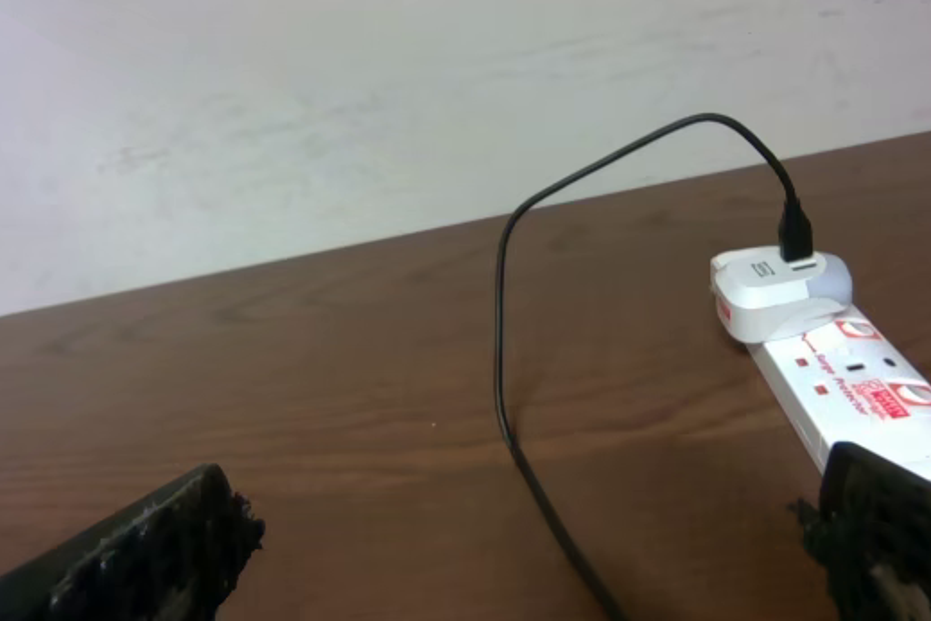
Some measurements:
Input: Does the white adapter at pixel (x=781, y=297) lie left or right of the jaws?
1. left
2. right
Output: 2
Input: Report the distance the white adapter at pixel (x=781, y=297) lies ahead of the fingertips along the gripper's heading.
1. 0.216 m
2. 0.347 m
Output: 1
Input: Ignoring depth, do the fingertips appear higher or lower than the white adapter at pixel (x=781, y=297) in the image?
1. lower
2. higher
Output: 1
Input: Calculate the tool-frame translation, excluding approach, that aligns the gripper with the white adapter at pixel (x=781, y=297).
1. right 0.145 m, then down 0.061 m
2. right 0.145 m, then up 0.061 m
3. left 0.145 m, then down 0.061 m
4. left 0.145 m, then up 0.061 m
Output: 1
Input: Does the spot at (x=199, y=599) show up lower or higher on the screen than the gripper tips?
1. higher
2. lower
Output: 2
